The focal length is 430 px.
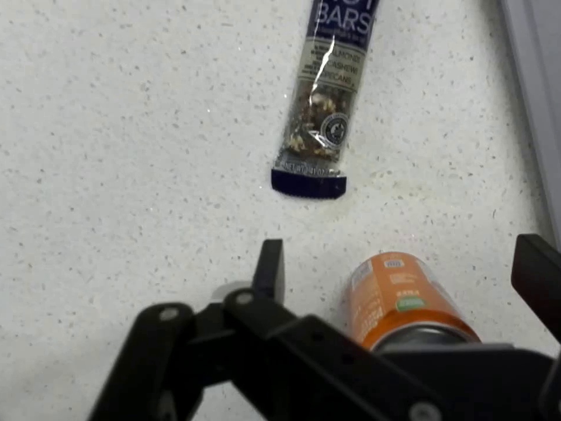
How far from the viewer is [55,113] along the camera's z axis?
27.7 centimetres

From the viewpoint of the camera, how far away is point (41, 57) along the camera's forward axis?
0.27m

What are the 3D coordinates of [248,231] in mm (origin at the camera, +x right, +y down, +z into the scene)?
(-20, 13, 273)

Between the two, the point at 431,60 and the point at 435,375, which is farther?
the point at 431,60

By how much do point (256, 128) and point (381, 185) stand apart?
0.277 feet

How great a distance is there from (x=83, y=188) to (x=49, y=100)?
57 millimetres

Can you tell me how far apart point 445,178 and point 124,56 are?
0.682ft

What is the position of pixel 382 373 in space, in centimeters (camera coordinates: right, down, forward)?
(1.9, 3.0, 7.7)

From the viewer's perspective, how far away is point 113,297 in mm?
292

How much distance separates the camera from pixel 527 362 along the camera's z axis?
85 mm

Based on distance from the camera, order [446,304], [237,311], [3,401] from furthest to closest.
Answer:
[3,401] → [446,304] → [237,311]

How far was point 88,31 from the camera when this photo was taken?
266 millimetres

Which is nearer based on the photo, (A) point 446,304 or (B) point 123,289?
(A) point 446,304

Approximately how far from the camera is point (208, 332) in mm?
108

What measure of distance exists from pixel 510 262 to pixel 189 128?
216mm

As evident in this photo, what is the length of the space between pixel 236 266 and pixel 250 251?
1.4cm

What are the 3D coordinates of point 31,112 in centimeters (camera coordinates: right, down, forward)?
(-15.3, -6.1, 27.9)

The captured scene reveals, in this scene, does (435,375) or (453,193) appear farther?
(453,193)

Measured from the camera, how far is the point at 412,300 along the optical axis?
0.589ft

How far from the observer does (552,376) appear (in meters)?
0.07

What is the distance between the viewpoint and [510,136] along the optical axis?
0.24 metres

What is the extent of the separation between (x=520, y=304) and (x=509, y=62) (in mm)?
149

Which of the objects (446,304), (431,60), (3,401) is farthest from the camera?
(3,401)
